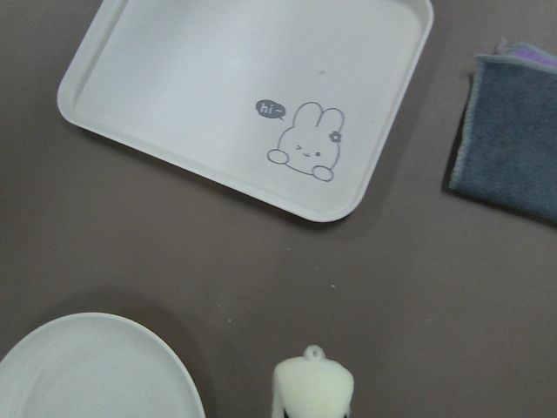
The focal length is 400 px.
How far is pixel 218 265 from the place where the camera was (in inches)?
13.23

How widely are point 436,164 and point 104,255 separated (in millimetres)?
293

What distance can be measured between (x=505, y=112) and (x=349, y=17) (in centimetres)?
15.5

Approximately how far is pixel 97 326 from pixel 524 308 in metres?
0.327

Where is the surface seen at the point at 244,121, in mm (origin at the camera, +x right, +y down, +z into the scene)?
(-31, -76, 357)

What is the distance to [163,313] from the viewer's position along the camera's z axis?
1.104 feet

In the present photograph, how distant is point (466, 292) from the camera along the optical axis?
29.7 centimetres

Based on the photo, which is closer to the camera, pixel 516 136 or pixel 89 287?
pixel 516 136

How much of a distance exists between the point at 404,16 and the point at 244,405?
34.8cm

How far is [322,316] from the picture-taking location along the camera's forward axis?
0.312m

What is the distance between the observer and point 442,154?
1.050 feet

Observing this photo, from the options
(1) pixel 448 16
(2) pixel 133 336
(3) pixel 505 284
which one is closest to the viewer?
(3) pixel 505 284

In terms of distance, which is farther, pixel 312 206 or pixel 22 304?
pixel 22 304

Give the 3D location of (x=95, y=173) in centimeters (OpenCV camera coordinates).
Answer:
(-17.2, -3.2, 37.6)

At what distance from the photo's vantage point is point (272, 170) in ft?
1.123

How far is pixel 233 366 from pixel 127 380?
8.9cm

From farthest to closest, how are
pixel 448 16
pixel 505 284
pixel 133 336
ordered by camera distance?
pixel 448 16 > pixel 133 336 > pixel 505 284

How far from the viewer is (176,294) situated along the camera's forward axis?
0.338 m

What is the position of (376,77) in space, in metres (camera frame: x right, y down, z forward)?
(0.082, -0.111, 0.342)

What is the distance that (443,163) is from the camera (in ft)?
1.045

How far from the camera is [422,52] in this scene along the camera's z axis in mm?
340

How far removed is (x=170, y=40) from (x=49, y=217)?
0.203 metres

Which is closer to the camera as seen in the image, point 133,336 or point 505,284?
point 505,284
